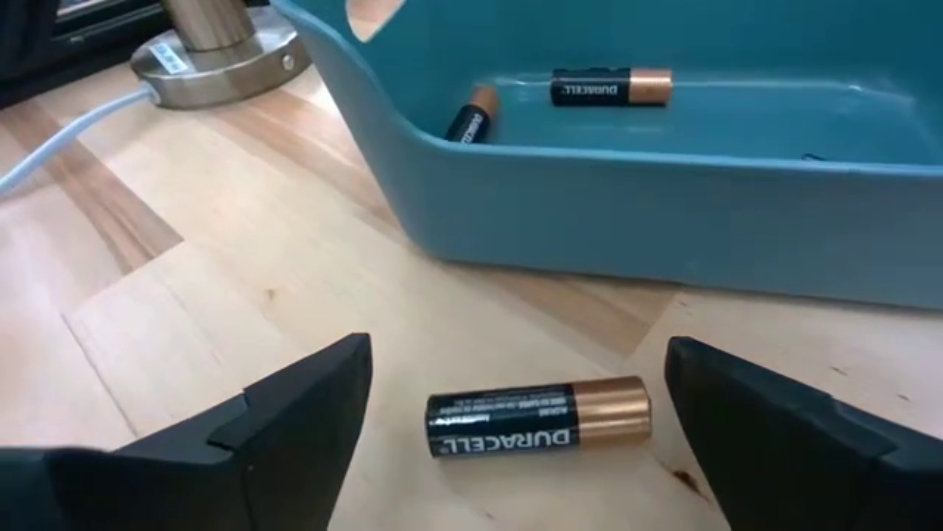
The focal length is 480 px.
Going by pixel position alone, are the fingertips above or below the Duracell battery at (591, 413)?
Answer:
Above
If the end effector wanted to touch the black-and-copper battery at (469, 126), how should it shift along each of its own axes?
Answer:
Left 1.3 centimetres, then up 4.6 centimetres, then forward 8.3 centimetres
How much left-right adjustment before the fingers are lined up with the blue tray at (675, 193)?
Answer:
Right 3.3 centimetres
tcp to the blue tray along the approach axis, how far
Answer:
0.5 centimetres
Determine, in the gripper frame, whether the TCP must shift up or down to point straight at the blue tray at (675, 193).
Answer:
Up
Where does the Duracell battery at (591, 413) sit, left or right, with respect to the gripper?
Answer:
Right
